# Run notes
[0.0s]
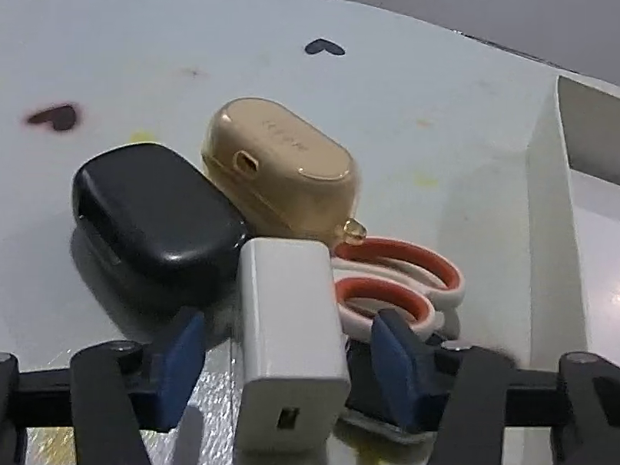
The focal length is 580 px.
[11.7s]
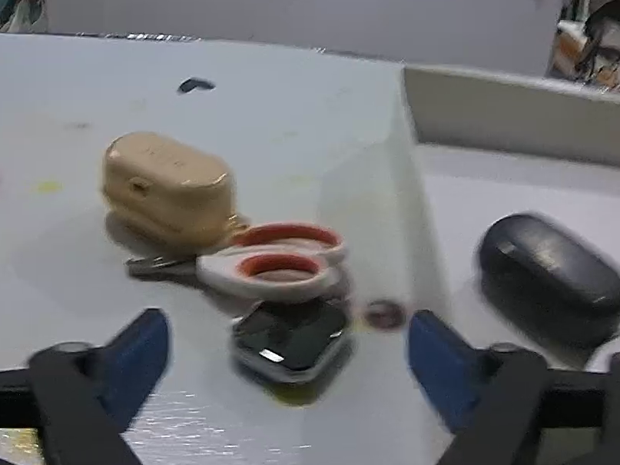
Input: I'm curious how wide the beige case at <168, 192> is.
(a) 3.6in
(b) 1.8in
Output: b
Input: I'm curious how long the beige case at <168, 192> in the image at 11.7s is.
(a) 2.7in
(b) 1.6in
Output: a
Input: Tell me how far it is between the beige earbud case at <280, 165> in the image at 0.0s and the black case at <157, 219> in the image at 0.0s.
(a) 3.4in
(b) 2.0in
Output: b
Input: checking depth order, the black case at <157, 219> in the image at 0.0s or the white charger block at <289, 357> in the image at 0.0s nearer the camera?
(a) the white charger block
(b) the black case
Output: a
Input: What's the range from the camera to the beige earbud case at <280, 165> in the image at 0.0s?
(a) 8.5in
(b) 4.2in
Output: a
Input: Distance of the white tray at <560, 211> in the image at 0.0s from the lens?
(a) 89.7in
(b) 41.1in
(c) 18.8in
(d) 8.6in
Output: d
